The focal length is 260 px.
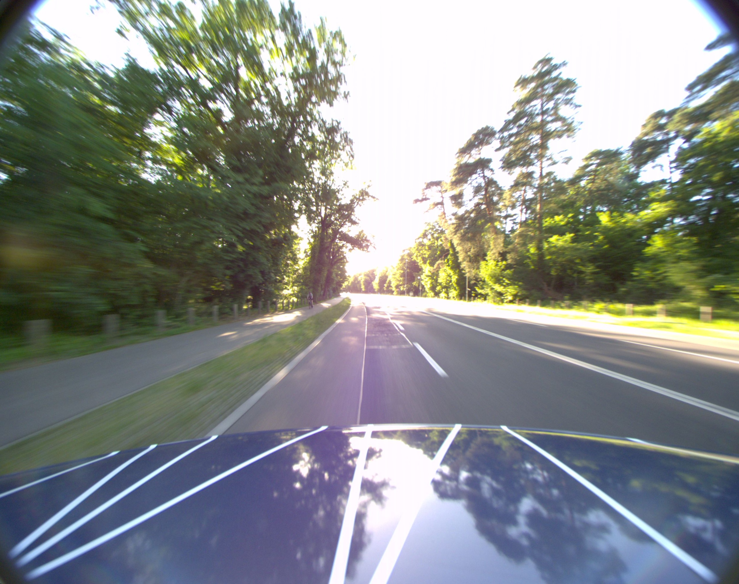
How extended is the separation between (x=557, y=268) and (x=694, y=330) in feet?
63.6

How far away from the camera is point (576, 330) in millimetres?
10148

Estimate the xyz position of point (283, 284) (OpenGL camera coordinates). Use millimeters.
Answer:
(-9082, 1104, -26893)

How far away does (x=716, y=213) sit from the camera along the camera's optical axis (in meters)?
25.4

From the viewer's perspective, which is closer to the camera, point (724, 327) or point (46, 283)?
point (46, 283)

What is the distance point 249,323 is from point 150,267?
4.94 m

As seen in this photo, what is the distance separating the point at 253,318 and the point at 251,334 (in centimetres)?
612

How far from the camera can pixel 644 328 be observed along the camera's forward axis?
1004 cm

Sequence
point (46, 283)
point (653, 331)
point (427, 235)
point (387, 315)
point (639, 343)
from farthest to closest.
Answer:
point (427, 235) > point (387, 315) > point (653, 331) > point (639, 343) > point (46, 283)

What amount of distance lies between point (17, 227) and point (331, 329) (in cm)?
981

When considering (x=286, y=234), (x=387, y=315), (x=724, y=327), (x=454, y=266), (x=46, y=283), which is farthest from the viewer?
(x=454, y=266)

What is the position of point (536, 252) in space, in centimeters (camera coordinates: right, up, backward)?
(1782, 456, -2801)

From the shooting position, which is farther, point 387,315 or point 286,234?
point 286,234

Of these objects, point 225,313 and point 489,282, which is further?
point 489,282

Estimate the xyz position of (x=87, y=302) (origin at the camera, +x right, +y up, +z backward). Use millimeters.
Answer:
(-7959, -223, -7296)

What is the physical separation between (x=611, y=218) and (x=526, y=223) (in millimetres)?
15133

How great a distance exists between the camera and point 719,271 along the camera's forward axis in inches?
687

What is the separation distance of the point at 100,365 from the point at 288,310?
16.8 metres

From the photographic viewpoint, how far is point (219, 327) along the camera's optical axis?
1202cm

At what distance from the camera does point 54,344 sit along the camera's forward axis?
6.55 meters

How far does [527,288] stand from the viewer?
2633 cm

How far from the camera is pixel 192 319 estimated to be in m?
10.7

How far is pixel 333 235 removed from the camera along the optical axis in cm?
3493
